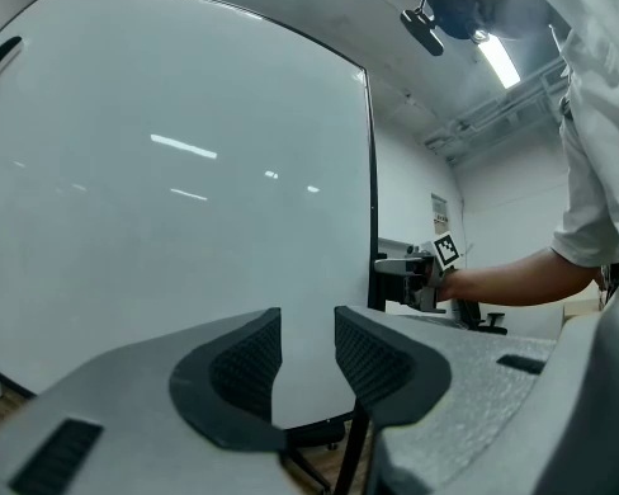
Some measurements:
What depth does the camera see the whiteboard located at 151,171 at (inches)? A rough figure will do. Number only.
9
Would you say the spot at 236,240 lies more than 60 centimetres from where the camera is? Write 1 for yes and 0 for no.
0
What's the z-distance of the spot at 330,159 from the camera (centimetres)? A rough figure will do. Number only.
35
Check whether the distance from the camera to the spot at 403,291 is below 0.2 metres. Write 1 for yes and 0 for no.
0
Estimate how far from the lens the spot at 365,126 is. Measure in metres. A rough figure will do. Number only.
0.39
